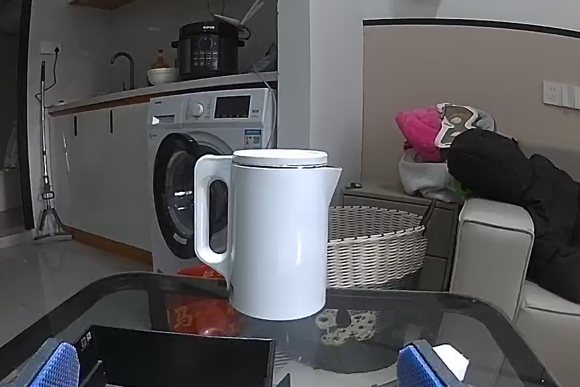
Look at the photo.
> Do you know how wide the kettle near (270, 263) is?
193 millimetres
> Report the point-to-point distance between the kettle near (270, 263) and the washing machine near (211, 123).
987 millimetres
